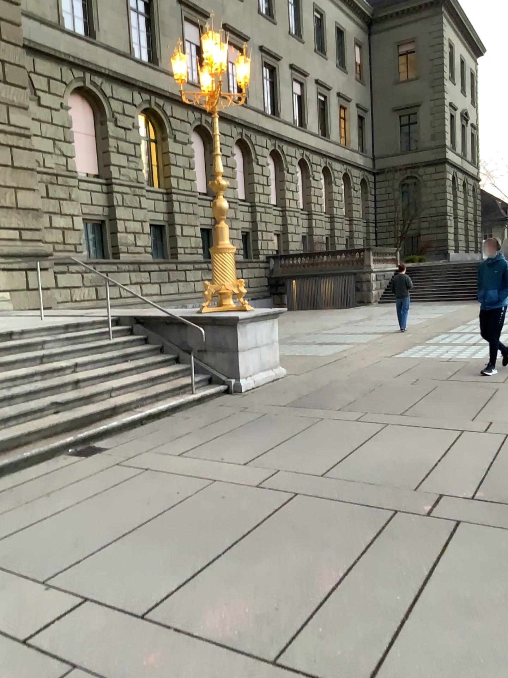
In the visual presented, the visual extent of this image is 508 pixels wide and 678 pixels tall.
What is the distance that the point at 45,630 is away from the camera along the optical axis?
2.66m

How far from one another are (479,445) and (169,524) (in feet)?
9.18

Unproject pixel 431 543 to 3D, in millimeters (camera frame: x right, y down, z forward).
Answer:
(1036, 1227, 3262)

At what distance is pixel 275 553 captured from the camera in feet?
10.7

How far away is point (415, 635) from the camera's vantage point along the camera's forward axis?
2.45 metres

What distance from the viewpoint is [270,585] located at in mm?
2924

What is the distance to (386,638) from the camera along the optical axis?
2.45 m

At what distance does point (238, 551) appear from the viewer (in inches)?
130

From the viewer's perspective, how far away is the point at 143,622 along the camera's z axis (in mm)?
2664

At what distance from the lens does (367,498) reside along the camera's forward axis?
398 cm

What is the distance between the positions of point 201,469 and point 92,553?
152 centimetres

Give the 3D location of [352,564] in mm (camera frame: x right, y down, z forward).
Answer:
(543, 1273, 3078)

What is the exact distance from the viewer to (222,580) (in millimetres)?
3000

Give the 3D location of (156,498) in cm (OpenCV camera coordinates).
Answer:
(-73, 125, 421)
